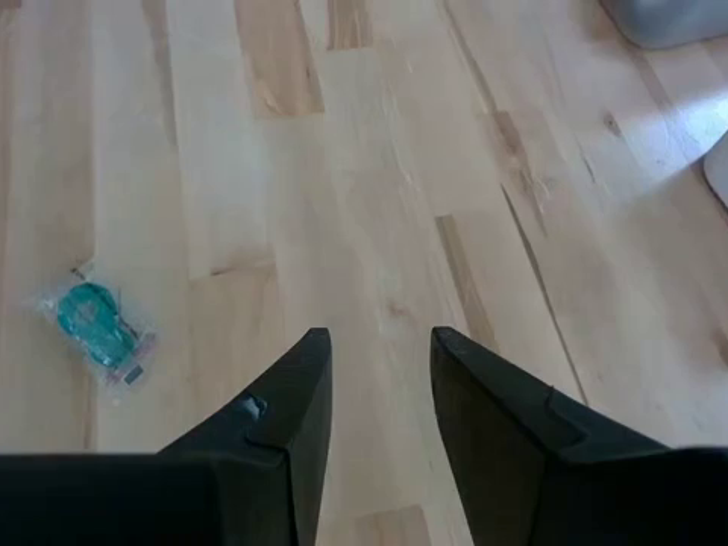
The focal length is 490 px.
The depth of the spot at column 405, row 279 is 25.4 cm.
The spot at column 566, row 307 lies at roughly 25.6 cm from the camera.
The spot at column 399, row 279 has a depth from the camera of 25.4 cm.
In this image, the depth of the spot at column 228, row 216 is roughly 26.0 cm.
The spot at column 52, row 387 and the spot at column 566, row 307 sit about 25.0 cm from each other.
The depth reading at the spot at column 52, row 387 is 21.8 cm.
